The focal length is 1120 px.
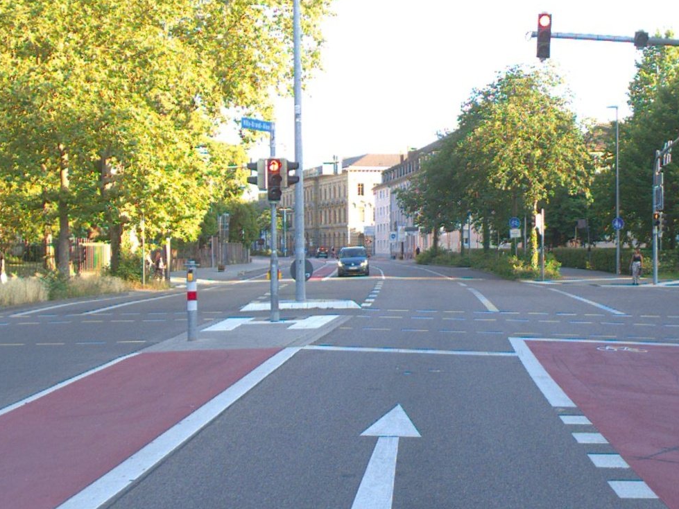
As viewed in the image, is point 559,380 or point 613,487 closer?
point 613,487

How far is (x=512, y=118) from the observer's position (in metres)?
54.1

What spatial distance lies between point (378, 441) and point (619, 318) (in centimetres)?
1809

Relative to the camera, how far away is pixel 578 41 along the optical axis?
21612 mm

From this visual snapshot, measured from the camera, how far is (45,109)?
3702 centimetres

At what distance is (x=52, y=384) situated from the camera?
1336 centimetres

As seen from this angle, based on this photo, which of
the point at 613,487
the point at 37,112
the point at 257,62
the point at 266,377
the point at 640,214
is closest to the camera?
the point at 613,487

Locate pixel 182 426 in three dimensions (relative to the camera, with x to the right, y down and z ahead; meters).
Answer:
(-1.33, 1.40, 9.71)

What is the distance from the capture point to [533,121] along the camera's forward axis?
173 ft

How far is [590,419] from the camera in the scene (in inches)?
400

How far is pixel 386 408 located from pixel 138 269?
41.0 m

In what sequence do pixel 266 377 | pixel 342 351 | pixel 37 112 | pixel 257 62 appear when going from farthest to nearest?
pixel 257 62 > pixel 37 112 > pixel 342 351 > pixel 266 377

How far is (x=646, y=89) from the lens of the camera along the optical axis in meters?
65.6

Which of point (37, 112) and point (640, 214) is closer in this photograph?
point (37, 112)

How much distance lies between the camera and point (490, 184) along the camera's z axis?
191 feet

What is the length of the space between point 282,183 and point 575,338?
22.5 feet

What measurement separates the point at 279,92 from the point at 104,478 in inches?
1909

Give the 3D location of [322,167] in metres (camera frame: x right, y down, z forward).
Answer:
(-0.83, -4.03, 54.50)

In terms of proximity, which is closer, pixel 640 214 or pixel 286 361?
pixel 286 361

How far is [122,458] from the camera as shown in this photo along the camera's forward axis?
841 centimetres

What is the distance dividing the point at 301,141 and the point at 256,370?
620 inches

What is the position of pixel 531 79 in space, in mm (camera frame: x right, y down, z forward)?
(10726, -9364, 61978)

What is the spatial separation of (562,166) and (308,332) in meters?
36.0
